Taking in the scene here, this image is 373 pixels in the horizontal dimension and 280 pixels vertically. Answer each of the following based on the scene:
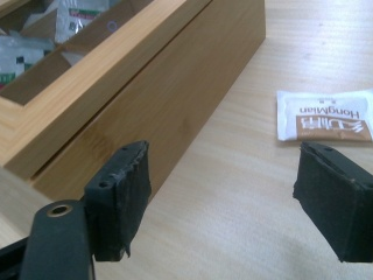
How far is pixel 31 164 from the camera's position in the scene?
3.87 inches

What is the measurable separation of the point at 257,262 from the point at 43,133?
0.388 ft

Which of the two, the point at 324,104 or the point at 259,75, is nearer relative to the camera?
the point at 324,104

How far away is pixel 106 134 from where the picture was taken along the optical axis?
4.84 inches

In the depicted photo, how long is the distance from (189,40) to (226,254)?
0.13 meters

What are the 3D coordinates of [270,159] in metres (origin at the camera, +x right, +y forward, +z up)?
(0.057, 0.168, -0.013)

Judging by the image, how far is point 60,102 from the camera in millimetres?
106

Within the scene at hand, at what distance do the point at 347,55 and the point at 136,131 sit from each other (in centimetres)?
19.1

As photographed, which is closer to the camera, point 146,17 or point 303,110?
point 146,17

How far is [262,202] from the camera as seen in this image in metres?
0.15

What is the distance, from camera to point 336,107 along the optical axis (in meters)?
0.17

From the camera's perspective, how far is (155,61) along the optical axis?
13.4 centimetres

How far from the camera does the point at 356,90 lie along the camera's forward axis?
18.3cm

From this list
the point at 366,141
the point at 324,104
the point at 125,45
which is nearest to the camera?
the point at 125,45

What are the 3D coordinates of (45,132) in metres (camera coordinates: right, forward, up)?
(-0.053, 0.099, 0.003)

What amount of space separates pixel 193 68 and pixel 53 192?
10.7cm

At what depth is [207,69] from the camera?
17.7 centimetres
